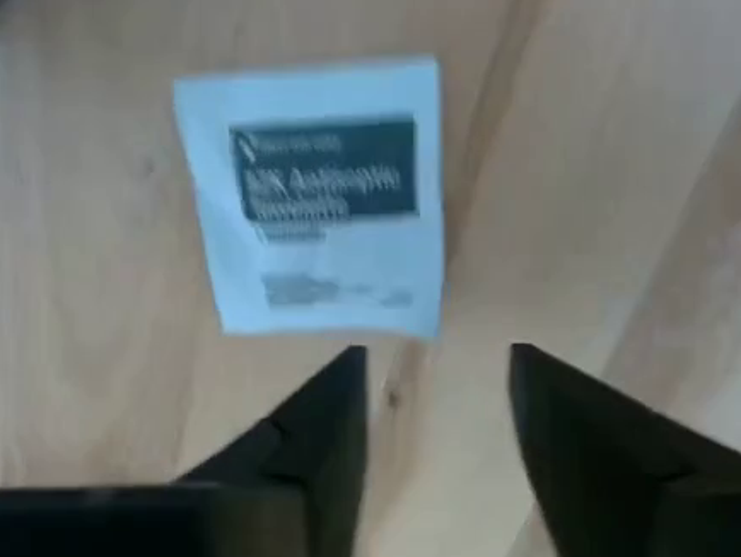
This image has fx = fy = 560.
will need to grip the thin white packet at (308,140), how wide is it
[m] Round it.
0.05
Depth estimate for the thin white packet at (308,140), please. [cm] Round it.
11
